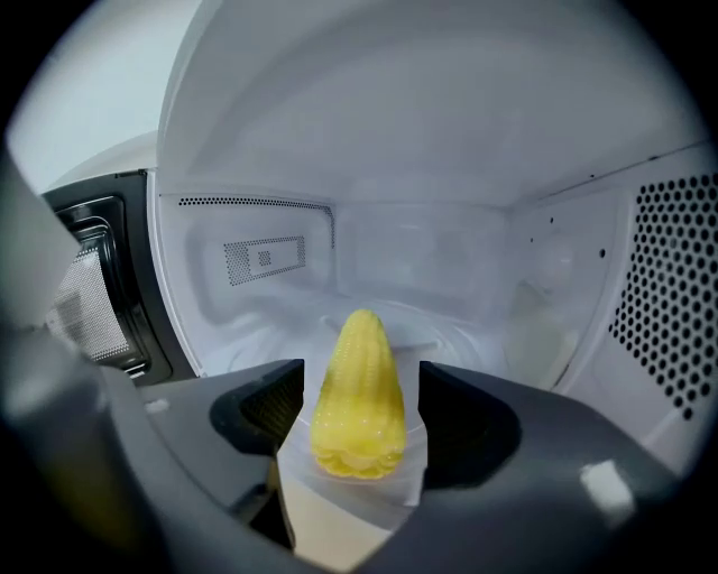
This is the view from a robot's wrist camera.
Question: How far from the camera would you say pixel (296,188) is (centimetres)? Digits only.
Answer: 20.2

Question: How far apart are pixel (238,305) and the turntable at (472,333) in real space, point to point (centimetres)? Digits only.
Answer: 31.5

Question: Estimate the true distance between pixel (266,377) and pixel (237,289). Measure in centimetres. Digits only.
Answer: 17.8

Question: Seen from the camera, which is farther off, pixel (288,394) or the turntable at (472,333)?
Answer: turntable at (472,333)

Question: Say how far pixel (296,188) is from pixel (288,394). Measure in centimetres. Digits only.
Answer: 22.9

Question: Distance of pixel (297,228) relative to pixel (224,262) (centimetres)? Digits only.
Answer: 12.6

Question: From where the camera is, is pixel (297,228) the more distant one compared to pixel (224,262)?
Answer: yep

